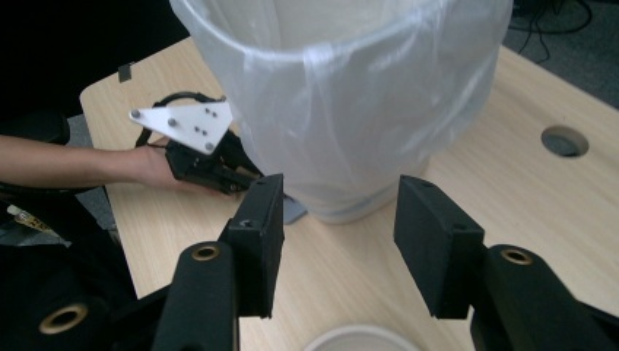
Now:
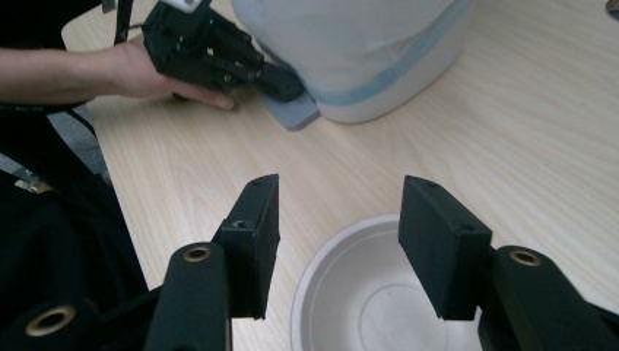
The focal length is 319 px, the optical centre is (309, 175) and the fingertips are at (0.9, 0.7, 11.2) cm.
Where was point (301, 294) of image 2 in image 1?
out of view
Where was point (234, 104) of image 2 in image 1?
[237, 198]
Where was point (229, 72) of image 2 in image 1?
[235, 181]
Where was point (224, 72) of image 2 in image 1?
[230, 182]
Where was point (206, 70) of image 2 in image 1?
[216, 181]
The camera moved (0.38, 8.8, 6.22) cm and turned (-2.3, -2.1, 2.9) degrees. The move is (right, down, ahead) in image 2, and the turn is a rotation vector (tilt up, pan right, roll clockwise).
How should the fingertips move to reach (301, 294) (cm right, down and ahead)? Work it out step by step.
Same point in image 1: out of view, so can't triangulate
Depth by eye ≈ 19.5 cm
Right of the camera = (x - centre x) · depth / focal length = (301 - 309) · 19.5 / 319 = -0.5 cm
Down from the camera = (y - centre y) · depth / focal length = (294 - 175) · 19.5 / 319 = 7.3 cm
From the fingertips = (right, down, depth) - fingertips = (-0.5, 7.3, 19.5) - (0.9, 0.7, 11.2) = (-1.4, 6.6, 8.3) cm
Is that point where the fingertips would close? no
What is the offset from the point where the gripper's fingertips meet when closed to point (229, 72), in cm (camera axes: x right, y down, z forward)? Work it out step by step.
Same point in image 1: (235, 181)
Lens distortion: small
With the camera's turn undone = (235, 181) rotated by (2.3, 2.1, -2.9) degrees = (247, 172)
Shift in y = 172 - 72 = 100 px
Pixels from centre = 172 - 175 = -3 px
Depth = (focal length · move down - pixels from centre · move ahead) / shift = (319 · 8.8 - (-3) · 6.22) / 100 = (2807.2 - (-18.66)) / 100 = 2825.86 / 100 = 28.3 cm
Right of the camera = (x - centre x) · depth / focal length = (229 - 309) · 28.3 / 319 = -7.1 cm
Down from the camera = (y - centre y) · depth / focal length = (72 - 175) · 28.3 / 319 = -9.1 cm
From the fingertips = (right, down, depth) - fingertips = (-7.1, -9.1, 28.3) - (0.9, 0.7, 11.2) = (-8.0, -9.8, 17.1) cm
Is that point where the fingertips would close? no
